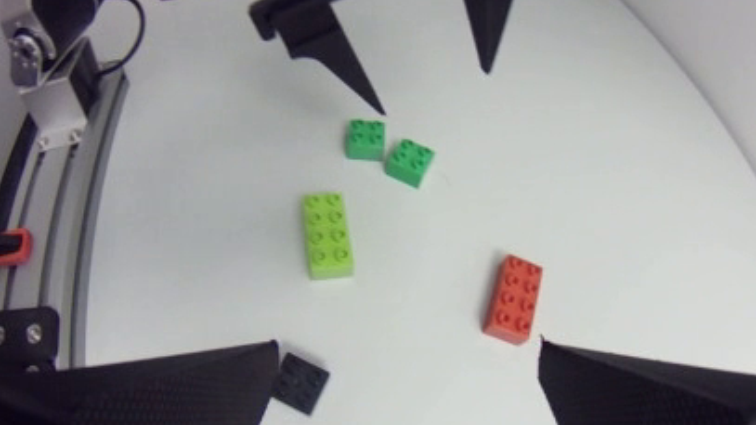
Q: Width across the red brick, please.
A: 37mm
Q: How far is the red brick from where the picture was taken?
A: 308mm
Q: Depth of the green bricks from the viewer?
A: 357mm
